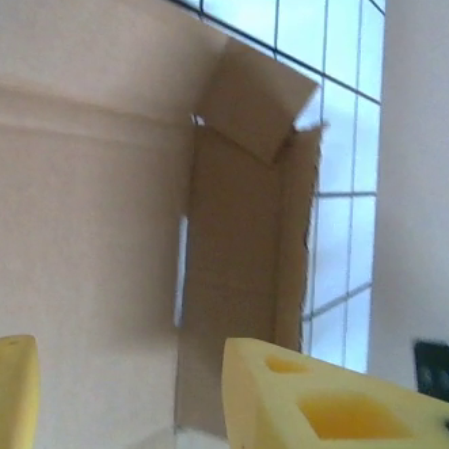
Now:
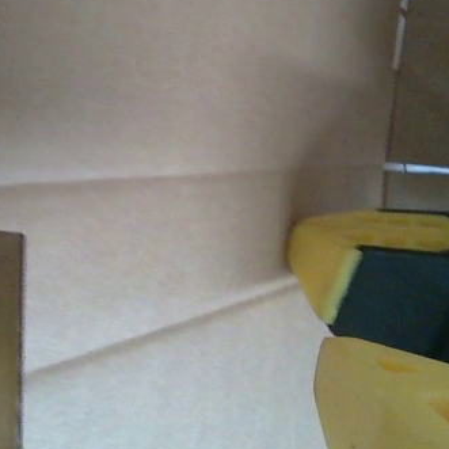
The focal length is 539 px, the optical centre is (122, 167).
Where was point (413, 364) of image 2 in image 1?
on the gripper
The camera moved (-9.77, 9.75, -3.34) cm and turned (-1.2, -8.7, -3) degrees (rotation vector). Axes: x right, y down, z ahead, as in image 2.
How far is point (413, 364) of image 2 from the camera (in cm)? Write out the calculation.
Same point in image 1: it moves with the camera, so can't triangulate
Depth by eye ≈ 7.9 cm
